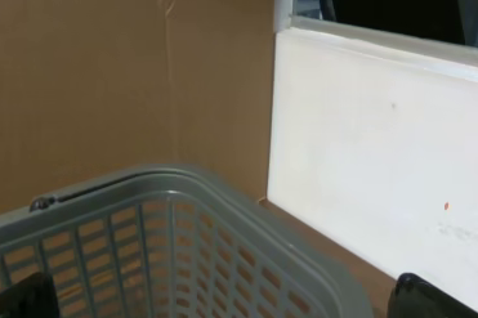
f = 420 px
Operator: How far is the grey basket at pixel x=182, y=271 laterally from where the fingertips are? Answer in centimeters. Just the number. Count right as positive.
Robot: -4.6
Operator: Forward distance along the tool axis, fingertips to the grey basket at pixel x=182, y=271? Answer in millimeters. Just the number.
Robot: 313
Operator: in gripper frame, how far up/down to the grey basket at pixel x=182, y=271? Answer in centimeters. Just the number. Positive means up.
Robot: -27.8
